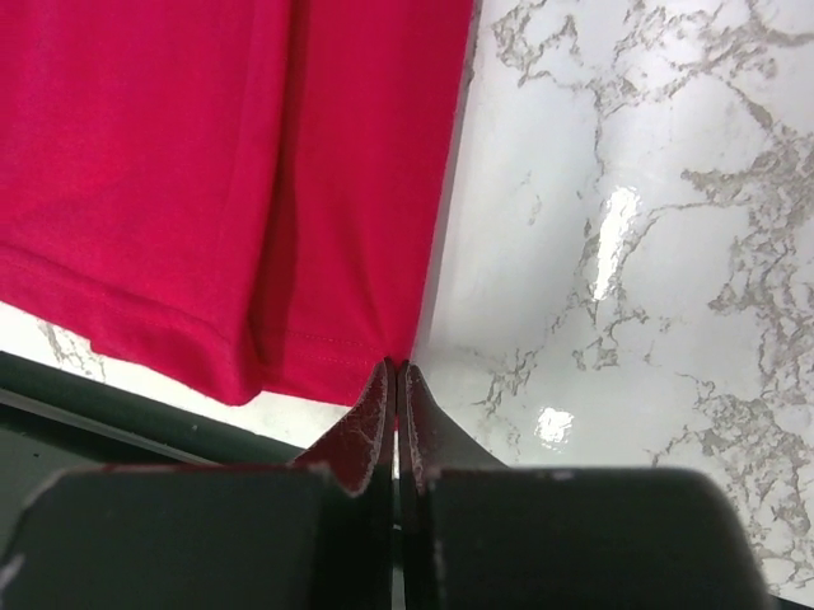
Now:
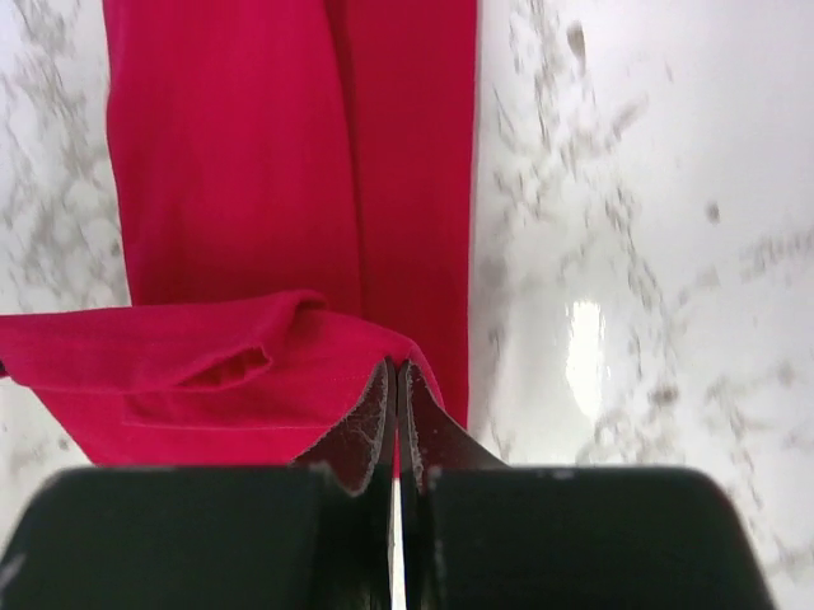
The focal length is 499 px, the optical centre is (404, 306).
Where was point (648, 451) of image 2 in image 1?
out of view
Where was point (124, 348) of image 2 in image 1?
out of view
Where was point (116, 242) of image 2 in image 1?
out of view
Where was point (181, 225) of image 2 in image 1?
out of view
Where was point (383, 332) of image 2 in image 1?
moved
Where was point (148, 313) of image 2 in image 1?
out of view
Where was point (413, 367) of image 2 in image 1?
on the gripper
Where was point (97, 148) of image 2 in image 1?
out of view
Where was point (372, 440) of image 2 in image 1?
on the gripper
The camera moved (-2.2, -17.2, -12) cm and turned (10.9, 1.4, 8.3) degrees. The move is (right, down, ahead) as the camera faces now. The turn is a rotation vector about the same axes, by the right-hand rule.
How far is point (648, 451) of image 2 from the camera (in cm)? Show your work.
In image 1: out of view, so can't triangulate
Depth by eye ≈ 23.1 cm
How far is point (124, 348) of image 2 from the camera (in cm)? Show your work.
In image 1: out of view, so can't triangulate
Depth by eye ≈ 20.8 cm
